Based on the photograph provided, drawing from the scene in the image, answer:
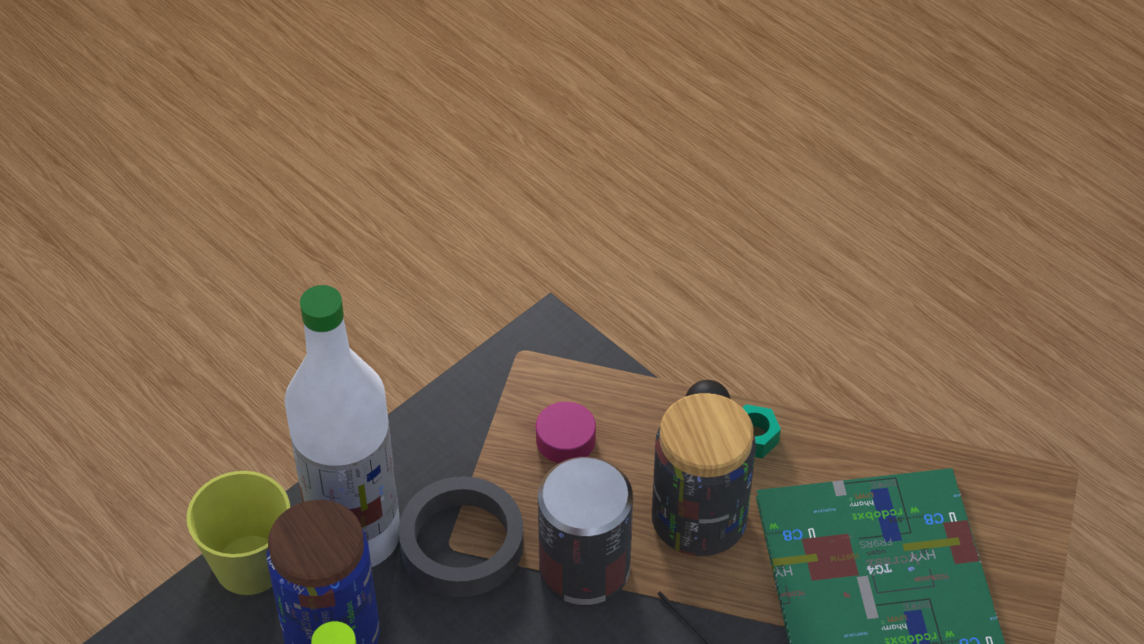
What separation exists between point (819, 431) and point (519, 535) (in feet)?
0.93

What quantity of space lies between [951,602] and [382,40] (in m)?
1.85

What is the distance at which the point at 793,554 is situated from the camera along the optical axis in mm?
1706

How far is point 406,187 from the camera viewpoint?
10.161 feet

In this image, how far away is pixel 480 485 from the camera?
5.681 feet

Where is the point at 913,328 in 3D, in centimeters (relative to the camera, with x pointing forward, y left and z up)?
(293.0, -47.7, -1.0)

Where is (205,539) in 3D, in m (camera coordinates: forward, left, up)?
(1.683, 0.294, -0.175)

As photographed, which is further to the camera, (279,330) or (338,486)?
(279,330)

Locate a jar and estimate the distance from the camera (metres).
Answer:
[322, 572], 1.541 metres

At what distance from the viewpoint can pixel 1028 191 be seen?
309.2 centimetres

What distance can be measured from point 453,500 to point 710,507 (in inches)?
8.87

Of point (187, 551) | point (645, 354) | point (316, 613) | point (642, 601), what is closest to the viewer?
point (316, 613)

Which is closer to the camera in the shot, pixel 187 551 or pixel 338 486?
pixel 338 486

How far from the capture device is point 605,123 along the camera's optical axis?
3179 millimetres

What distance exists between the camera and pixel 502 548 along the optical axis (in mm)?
1693

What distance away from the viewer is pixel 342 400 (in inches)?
61.08

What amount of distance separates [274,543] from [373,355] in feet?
4.43

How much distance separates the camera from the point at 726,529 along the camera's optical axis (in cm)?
168.9
